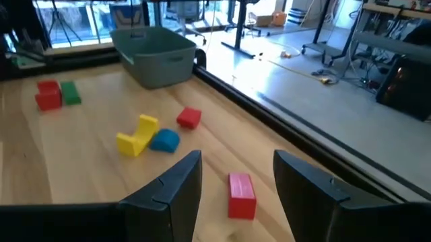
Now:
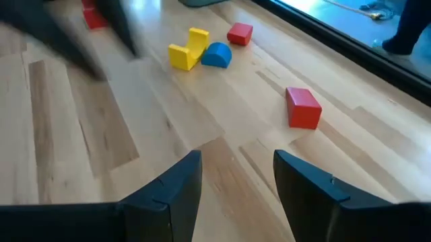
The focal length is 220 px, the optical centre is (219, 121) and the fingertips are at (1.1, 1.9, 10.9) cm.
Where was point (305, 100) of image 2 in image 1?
[244, 187]
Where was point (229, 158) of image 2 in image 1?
out of view
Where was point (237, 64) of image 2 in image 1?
[185, 148]
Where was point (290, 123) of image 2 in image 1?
[229, 214]
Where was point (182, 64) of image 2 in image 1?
[129, 151]
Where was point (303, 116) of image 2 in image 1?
[240, 207]
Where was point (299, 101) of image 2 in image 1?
[238, 189]
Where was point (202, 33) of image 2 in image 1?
[151, 121]
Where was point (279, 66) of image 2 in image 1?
[224, 149]
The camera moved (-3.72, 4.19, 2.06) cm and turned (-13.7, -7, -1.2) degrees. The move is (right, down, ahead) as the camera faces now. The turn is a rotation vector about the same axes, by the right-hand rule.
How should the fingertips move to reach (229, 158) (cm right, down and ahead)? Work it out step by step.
Same point in image 1: out of view, so can't triangulate
Depth by eye ≈ 21.5 cm
Right of the camera = (x - centre x) · depth / focal length = (229 - 219) · 21.5 / 220 = 1.0 cm
Down from the camera = (y - centre y) · depth / focal length = (158 - 121) · 21.5 / 220 = 3.6 cm
From the fingertips = (right, down, depth) - fingertips = (1.0, 3.6, 21.5) - (1.1, 1.9, 10.9) = (-0.1, 1.7, 10.6) cm
Is that point where the fingertips would close? no
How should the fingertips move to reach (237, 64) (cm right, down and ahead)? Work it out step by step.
Same point in image 1: (185, 148)
Lens distortion: small
With the camera's turn undone = (185, 148) rotated by (13.7, 7, 1.2) degrees = (212, 95)
Parallax in y = 95 - 64 = 31 px
Pixels from centre = 95 - 121 = -26 px
Depth = (focal length · move down - pixels from centre · move ahead) / parallax = (220 · 4.19 - (-26) · 2.06) / 31 = (921.8 - (-53.56)) / 31 = 975.36 / 31 = 31.5 cm
Right of the camera = (x - centre x) · depth / focal length = (237 - 219) · 31.5 / 220 = 2.6 cm
Down from the camera = (y - centre y) · depth / focal length = (64 - 121) · 31.5 / 220 = -8.2 cm
From the fingertips = (right, down, depth) - fingertips = (2.6, -8.2, 31.5) - (1.1, 1.9, 10.9) = (1.5, -10.1, 20.6) cm
Is that point where the fingertips would close? no
